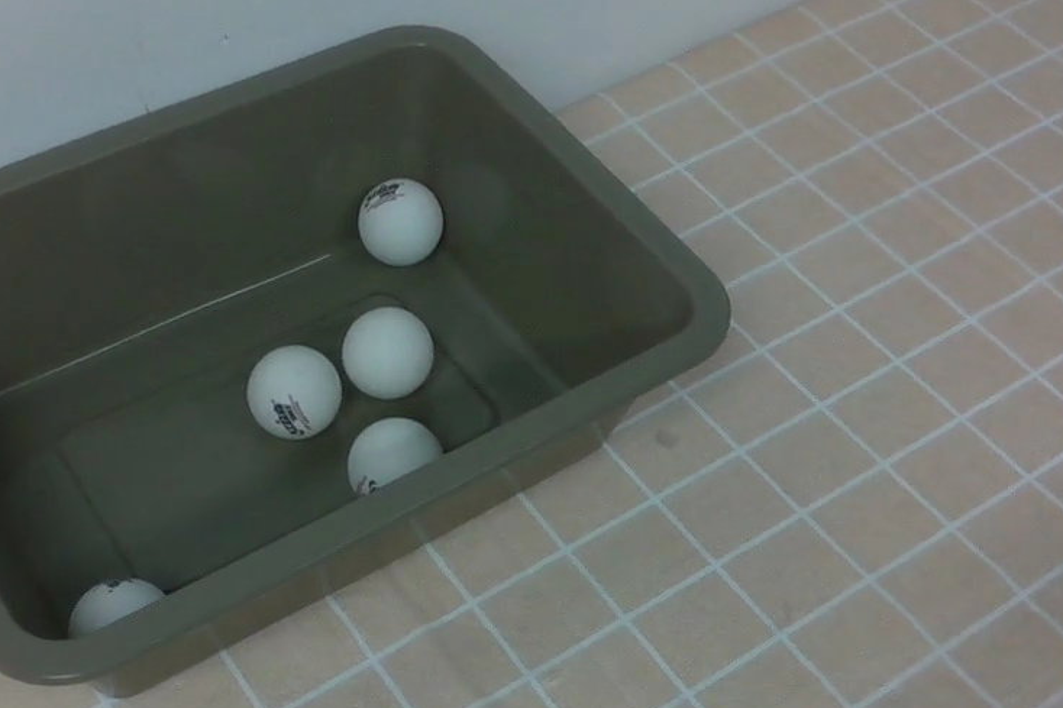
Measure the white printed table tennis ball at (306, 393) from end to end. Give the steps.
Actual span ≈ 3.9 cm
Edge pixels: (246, 393), (341, 393)
Span in pixels = 341 - 246 = 95 px
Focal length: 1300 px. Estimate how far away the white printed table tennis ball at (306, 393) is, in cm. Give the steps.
Distance from the camera = focal length * actual span / span in pixels = 1300 * 3.9 / 95 = 53.4 cm
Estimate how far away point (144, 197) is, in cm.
55.9
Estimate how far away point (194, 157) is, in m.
0.562
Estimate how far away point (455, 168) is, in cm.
61.0
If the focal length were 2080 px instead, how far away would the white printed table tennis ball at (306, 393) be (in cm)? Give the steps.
Distance from the camera = focal length * actual span / span in pixels = 2080 * 3.9 / 95 = 85.4 cm
